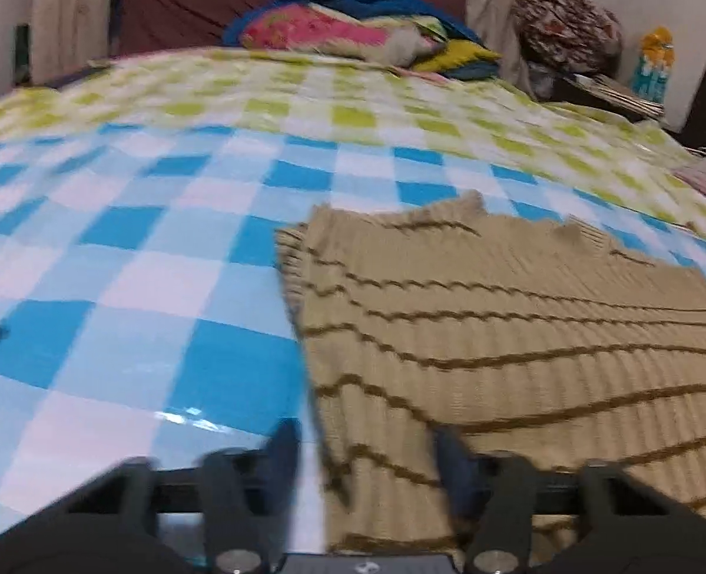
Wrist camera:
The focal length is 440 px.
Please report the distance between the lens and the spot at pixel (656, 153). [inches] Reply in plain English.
The distance from the camera to the spot at pixel (656, 153) is 36.0 inches.
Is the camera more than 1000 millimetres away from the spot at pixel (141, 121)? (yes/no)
No
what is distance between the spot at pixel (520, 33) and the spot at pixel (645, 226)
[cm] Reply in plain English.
The distance from the spot at pixel (520, 33) to the spot at pixel (645, 226) is 162.2 centimetres.
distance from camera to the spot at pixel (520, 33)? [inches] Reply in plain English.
The distance from the camera to the spot at pixel (520, 33) is 63.9 inches.
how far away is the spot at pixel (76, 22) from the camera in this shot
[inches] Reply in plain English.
The camera is separated from the spot at pixel (76, 22) by 56.3 inches.
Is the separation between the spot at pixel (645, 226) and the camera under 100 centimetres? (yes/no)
Yes
